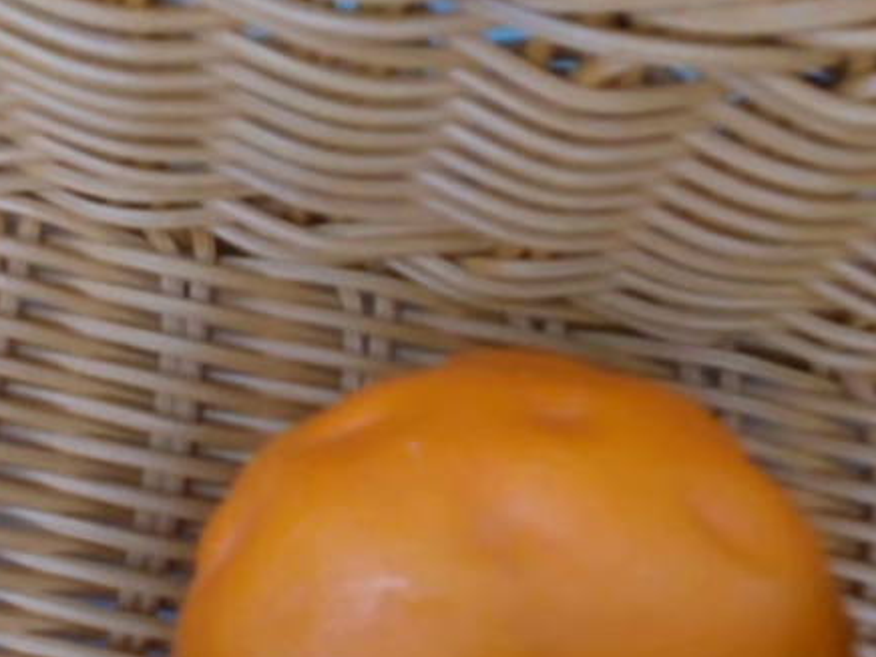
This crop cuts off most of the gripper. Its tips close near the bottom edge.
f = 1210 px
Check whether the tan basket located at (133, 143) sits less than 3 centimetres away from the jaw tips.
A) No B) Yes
A
